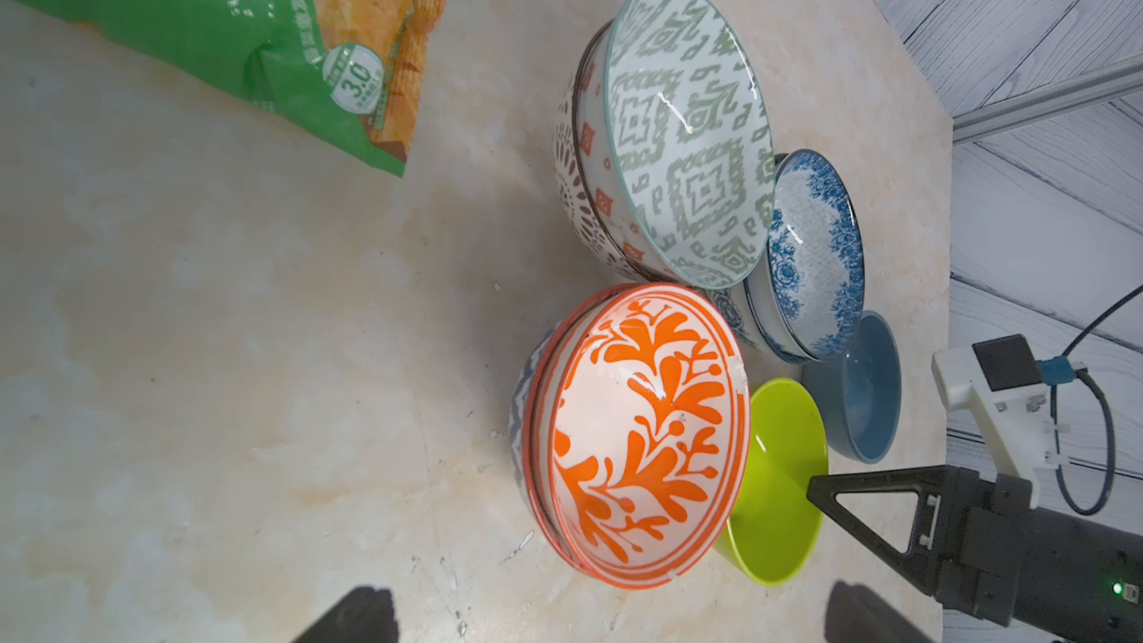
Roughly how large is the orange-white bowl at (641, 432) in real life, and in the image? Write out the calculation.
True span ≈ 11.1 cm
Edges: (616, 286), (647, 588)
Apparent span = √((647 − 616)² + (588 − 286)²) = 304 px
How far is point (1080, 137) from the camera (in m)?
0.608
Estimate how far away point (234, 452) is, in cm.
15.9
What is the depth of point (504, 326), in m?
0.225
